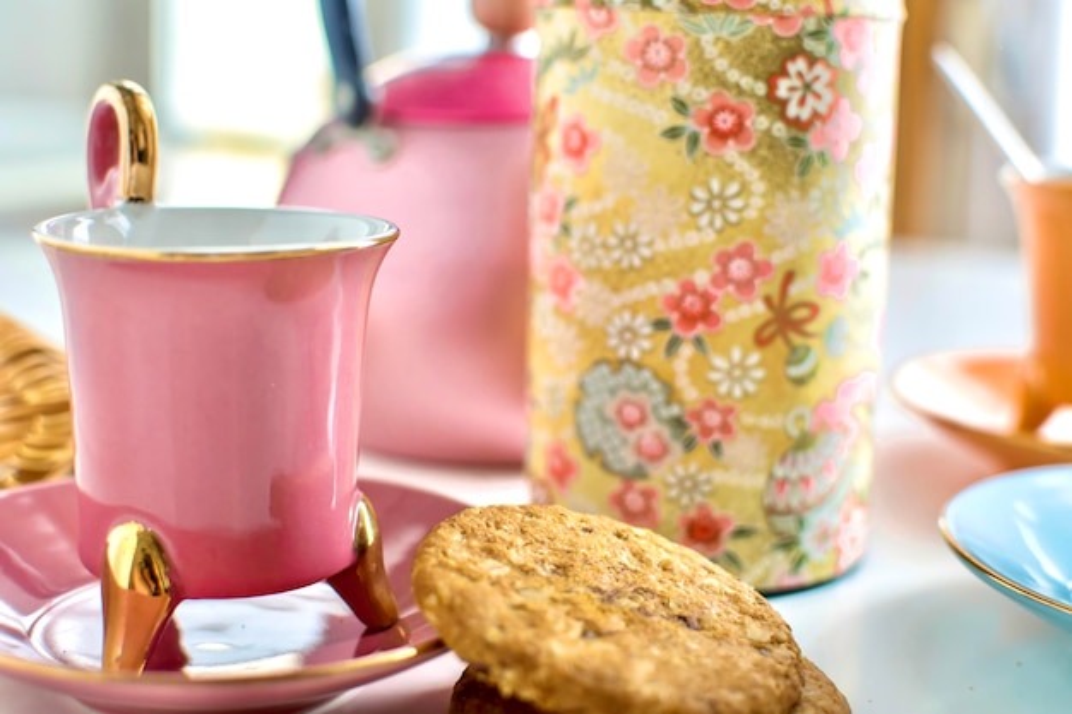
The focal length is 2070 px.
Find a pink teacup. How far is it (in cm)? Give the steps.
Pixel: (209, 391)
Edge pixels: (137, 88), (245, 591)
Size in the image = √((245 − 137)² + (591 − 88)²) = 514 px
True size ≈ 9.4 cm
Depth = focal length × true size / size in the image = 2070 × 9.4 / 514 = 37.9 cm
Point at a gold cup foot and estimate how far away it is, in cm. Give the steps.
Pixel: (134, 596)
Edge pixels: (129, 670), (137, 523)
Size in the image = √((137 − 129)² + (670 − 523)²) = 147 px
True size ≈ 2.7 cm
Depth = focal length × true size / size in the image = 2070 × 2.7 / 147 = 38.0 cm
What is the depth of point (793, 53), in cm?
42.8
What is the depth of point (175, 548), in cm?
37.8
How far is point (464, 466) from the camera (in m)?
0.526
